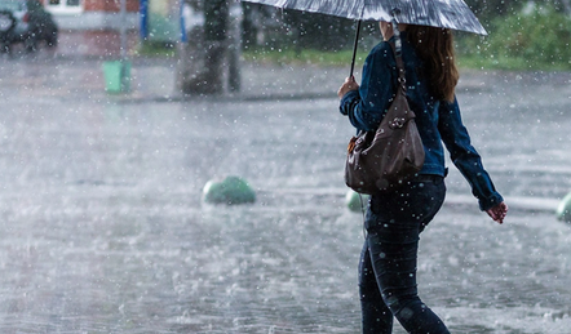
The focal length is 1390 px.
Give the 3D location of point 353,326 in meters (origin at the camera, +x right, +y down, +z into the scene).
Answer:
(0.34, 0.81, 7.05)

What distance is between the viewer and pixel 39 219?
426 inches

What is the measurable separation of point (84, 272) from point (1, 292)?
0.75 m

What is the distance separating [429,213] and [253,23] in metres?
40.0

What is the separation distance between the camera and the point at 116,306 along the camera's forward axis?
7533 millimetres

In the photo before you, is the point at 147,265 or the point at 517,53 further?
the point at 517,53

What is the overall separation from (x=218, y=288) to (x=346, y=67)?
1172 inches

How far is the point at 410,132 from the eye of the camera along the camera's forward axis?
4.91 meters

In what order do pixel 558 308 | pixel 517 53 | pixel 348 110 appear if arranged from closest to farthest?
pixel 348 110 < pixel 558 308 < pixel 517 53

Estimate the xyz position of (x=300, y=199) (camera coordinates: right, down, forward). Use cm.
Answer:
(13, 28, 1220)

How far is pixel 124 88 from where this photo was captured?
26.4m

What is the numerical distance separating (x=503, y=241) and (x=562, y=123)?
37.5 feet

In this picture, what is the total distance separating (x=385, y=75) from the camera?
16.3 ft

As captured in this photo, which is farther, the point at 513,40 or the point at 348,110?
the point at 513,40

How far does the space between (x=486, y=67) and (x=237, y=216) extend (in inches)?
1058

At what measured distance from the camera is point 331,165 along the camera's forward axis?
14.9 meters

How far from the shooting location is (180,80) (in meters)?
26.8

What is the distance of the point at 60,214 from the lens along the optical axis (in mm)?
11092

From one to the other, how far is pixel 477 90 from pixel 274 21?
53.1ft

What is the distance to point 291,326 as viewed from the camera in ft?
23.1

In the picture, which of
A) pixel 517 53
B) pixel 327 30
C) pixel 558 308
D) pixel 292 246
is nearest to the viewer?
pixel 558 308

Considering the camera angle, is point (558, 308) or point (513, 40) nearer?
point (558, 308)

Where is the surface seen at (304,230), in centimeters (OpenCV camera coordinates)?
(14, 48, 1048)
